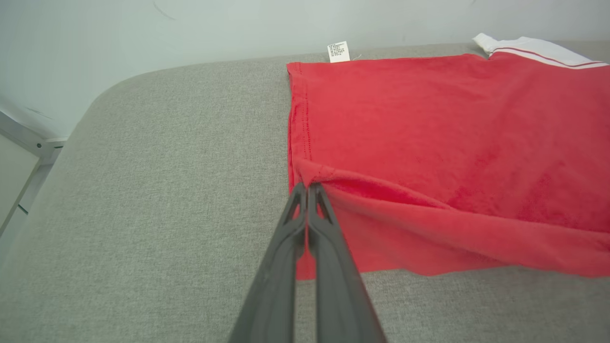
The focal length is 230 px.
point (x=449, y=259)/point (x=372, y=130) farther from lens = Point (x=372, y=130)
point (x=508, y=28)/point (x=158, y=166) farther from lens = Point (x=508, y=28)
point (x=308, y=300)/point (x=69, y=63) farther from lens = Point (x=69, y=63)
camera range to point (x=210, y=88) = 0.289 metres
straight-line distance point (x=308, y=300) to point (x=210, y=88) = 0.257 metres
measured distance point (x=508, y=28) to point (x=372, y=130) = 0.492 metres
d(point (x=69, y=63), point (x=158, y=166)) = 0.467 metres
